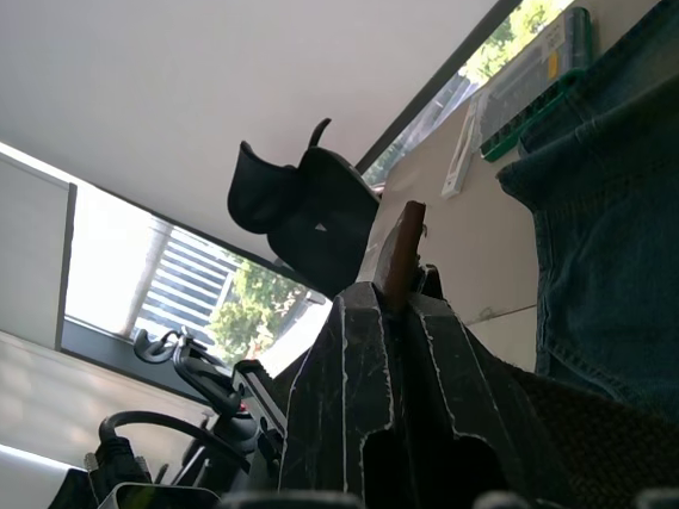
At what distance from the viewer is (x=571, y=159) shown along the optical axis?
36.2cm

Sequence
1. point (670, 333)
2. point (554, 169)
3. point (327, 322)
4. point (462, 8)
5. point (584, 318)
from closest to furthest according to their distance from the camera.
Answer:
point (327, 322)
point (670, 333)
point (584, 318)
point (554, 169)
point (462, 8)

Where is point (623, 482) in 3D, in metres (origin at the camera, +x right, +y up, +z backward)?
(0.057, -0.046, -0.091)

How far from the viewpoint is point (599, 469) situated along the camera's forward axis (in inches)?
3.71

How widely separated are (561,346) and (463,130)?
42.3cm

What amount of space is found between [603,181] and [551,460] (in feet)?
1.124

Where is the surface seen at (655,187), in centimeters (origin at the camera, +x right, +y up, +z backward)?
(20.9, 4.4, -29.8)

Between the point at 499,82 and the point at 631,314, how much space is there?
39.8 centimetres

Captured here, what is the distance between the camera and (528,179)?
0.388 meters

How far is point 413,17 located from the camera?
2.583 ft

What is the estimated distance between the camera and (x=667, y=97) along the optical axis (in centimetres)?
30.3

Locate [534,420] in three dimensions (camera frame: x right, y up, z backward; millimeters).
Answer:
(25, -22, -60)

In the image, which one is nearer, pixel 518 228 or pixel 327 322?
pixel 327 322

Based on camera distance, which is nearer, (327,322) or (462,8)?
(327,322)

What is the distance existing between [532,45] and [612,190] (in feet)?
0.978

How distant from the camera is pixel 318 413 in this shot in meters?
0.061

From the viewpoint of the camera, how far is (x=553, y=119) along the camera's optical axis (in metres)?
0.447

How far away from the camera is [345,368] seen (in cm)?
6.5

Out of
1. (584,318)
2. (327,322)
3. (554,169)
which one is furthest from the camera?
(554,169)

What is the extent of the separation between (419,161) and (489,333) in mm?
466

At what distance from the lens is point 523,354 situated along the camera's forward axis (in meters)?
0.351

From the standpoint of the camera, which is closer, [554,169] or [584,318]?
[584,318]

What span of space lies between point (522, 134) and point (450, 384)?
477 millimetres
